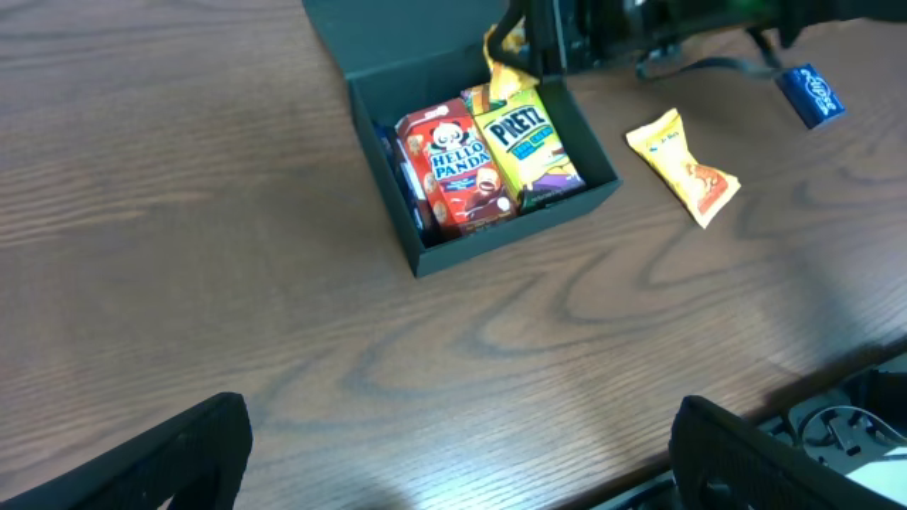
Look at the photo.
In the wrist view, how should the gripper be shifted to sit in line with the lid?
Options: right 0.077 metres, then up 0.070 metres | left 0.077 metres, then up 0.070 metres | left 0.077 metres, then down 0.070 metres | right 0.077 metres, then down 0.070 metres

left 0.077 metres, then up 0.070 metres

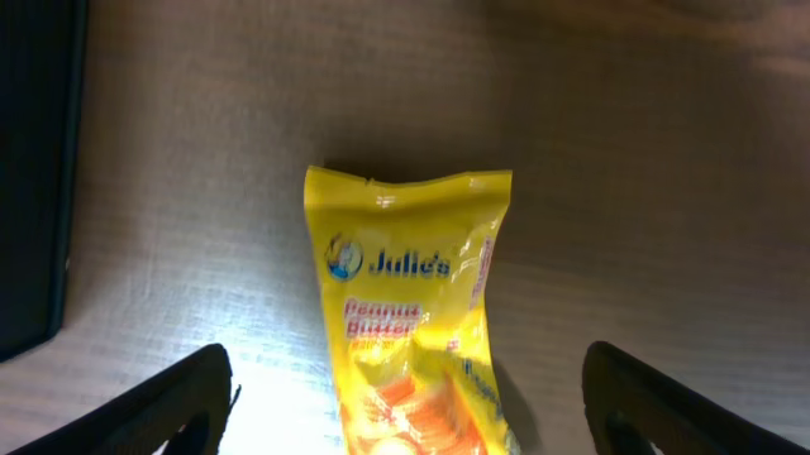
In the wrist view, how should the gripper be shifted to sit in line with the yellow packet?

Right 0.000 metres, then up 0.018 metres

